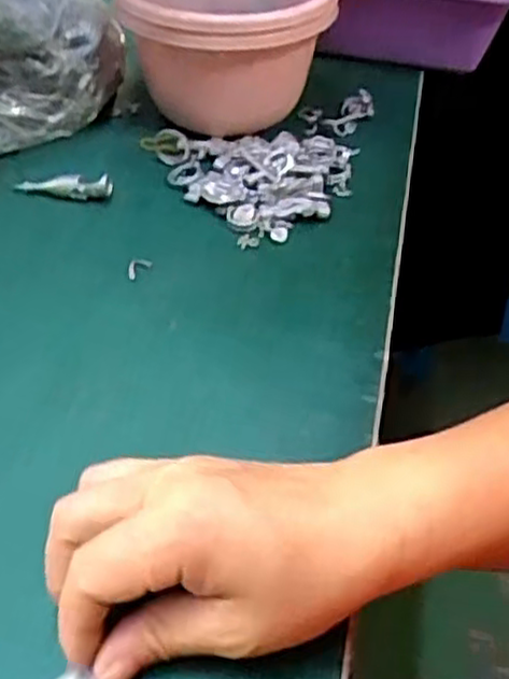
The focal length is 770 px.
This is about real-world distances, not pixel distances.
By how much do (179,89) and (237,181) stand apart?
8.5 centimetres

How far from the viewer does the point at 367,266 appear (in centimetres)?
44.3

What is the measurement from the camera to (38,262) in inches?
17.81

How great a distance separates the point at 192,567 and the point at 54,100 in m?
0.38

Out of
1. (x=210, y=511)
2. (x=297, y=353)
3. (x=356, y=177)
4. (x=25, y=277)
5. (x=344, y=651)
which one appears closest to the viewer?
(x=210, y=511)

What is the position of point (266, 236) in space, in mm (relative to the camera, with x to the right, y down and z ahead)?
(7, -63, 464)

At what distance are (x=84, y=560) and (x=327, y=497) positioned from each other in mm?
84

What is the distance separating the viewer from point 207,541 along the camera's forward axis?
246 millimetres

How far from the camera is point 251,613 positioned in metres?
0.26

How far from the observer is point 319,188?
0.49 metres

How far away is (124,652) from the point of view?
0.27 meters

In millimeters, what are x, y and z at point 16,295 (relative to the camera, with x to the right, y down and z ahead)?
(-137, -26, 439)

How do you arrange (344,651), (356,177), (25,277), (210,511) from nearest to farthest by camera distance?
(210,511) → (344,651) → (25,277) → (356,177)

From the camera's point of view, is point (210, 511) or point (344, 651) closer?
point (210, 511)

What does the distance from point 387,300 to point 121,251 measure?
15.9cm

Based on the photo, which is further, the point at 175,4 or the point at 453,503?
the point at 175,4

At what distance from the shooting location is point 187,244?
0.46 meters

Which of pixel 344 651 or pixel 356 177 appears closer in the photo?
pixel 344 651

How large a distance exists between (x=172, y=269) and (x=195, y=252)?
1.9 cm

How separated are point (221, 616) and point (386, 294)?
0.22 metres

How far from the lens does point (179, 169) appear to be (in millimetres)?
514

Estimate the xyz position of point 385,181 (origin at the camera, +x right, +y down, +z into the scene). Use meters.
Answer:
(0.087, -0.105, 0.504)

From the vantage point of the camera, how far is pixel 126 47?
1.826 feet
